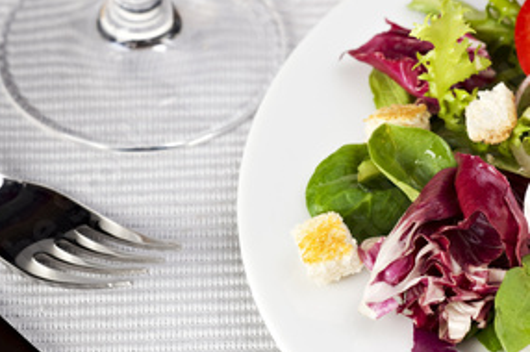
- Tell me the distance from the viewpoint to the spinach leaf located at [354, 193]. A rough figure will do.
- From where the picture was taken, the spinach leaf located at [354, 193] is about 44 cm away.
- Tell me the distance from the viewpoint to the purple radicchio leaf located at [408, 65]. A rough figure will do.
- From where the picture was taken, the purple radicchio leaf located at [408, 65] is about 46 cm away.
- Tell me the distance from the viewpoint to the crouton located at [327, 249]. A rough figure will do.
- From where the picture was taken, the crouton located at [327, 249] is about 42 cm away.
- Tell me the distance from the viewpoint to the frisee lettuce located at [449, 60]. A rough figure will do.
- From where the picture was taken, the frisee lettuce located at [449, 60] is about 46 cm away.
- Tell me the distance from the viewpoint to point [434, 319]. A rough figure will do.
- From where the picture was taken, point [434, 319] is about 42 cm away.
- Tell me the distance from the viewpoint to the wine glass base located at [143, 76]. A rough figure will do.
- From where the picture was taken, the wine glass base located at [143, 76] is about 51 cm away.
